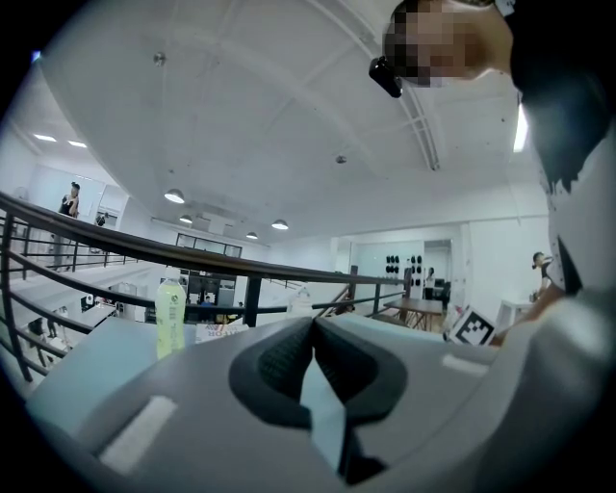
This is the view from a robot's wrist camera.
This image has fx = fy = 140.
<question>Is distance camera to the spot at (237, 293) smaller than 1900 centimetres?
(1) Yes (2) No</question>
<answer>(1)</answer>
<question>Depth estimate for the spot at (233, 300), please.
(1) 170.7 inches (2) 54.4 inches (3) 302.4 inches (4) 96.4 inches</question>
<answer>(3)</answer>
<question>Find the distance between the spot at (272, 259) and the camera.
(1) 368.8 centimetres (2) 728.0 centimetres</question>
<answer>(2)</answer>
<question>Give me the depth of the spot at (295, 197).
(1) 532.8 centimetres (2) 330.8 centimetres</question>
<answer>(1)</answer>
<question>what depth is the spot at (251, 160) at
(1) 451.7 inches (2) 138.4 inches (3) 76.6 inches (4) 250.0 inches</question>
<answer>(2)</answer>
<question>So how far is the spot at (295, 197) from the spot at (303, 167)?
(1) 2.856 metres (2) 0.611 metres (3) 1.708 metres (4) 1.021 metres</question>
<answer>(3)</answer>
